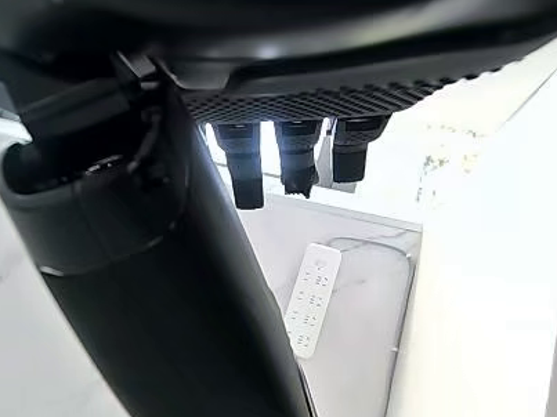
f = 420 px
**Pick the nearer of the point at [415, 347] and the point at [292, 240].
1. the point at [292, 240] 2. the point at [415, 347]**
2. the point at [415, 347]

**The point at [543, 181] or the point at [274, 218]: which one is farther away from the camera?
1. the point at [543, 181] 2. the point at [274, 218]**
2. the point at [274, 218]

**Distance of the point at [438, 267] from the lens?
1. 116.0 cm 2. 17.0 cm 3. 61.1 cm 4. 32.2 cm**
3. 61.1 cm

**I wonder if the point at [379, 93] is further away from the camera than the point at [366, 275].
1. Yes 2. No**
2. No

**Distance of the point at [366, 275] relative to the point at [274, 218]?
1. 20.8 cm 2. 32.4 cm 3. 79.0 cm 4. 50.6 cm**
1. 20.8 cm

